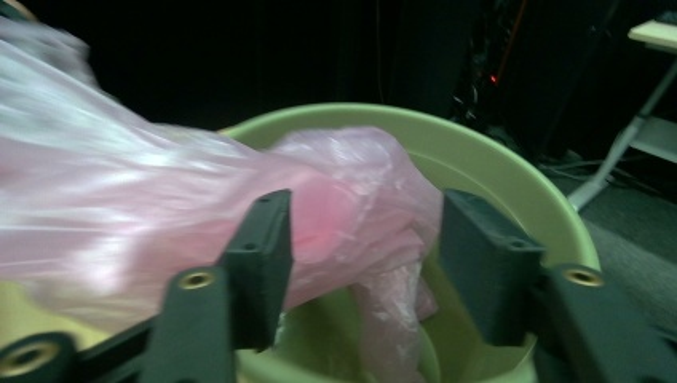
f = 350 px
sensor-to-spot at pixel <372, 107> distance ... 270mm.
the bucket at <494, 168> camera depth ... 239mm.
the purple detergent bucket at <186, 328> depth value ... No purple detergent bucket in view.
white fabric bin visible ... False.
